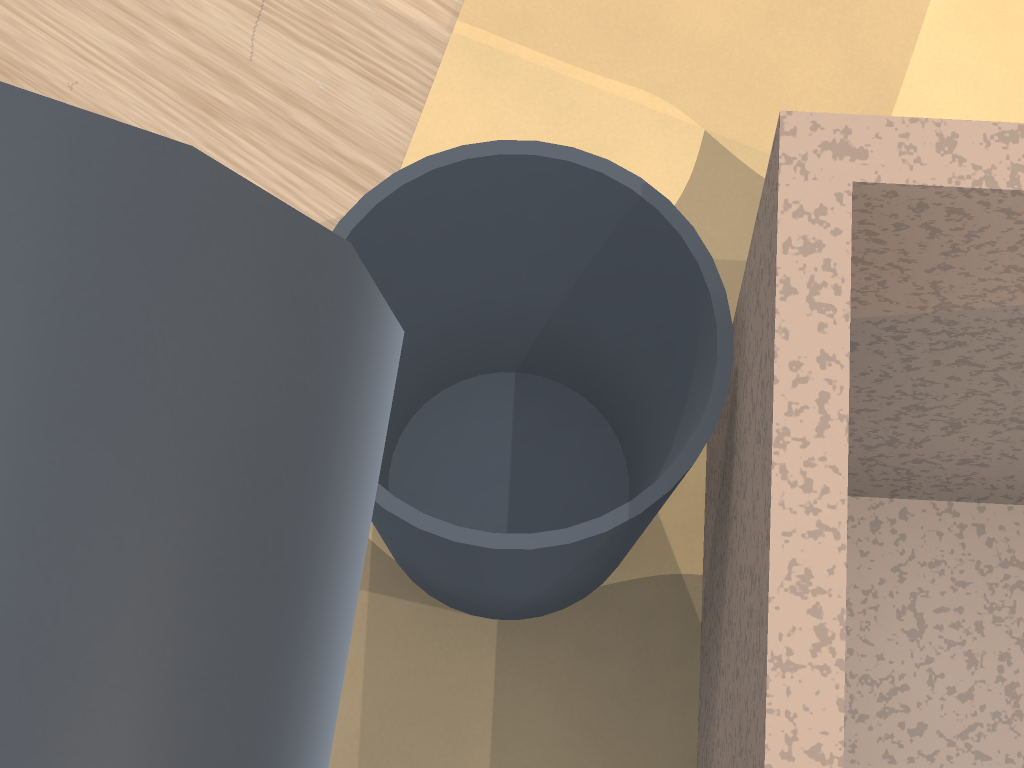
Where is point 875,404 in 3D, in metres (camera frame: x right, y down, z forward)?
(0.071, 0.004, 0.630)

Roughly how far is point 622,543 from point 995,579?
100 millimetres

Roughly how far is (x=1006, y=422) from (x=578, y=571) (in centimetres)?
9.0

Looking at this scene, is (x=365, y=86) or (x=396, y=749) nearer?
(x=396, y=749)

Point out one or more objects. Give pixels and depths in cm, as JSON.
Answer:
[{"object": "cup", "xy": [536, 368], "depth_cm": 69.0}]

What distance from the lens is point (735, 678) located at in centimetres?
56.8

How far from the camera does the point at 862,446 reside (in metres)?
0.654

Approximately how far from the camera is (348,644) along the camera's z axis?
0.314m

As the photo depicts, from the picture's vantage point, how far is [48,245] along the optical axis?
0.919 ft

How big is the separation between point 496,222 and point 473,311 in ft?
0.116

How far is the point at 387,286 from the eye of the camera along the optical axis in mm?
637

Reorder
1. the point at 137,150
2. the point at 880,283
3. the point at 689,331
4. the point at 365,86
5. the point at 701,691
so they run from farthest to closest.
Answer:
the point at 365,86 > the point at 701,691 > the point at 689,331 > the point at 880,283 > the point at 137,150

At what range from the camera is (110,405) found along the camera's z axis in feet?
0.916

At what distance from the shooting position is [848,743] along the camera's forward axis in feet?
2.188

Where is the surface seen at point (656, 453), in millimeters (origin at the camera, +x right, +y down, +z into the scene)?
(30, 14, 655)

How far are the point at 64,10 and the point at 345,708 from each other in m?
0.175

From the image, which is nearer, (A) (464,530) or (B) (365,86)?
(A) (464,530)

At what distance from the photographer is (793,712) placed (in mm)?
498
